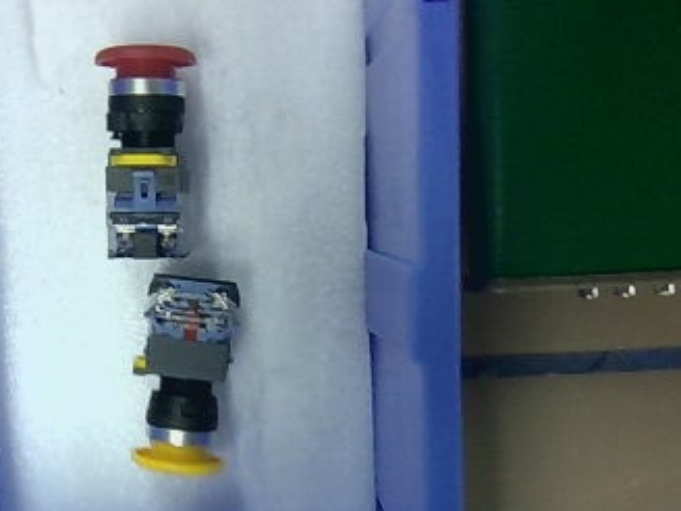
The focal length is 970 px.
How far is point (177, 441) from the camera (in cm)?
39.8
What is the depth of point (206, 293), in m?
0.391
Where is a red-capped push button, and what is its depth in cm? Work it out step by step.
Pixel: (133, 61)
Edge pixels: (96, 61), (194, 61)
Size in pixels = 194 - 96 = 98 px
Real size ≈ 3.7 cm
Depth = focal length × real size / size in pixels = 970 × 3.7 / 98 = 36.6 cm
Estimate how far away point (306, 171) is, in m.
0.400
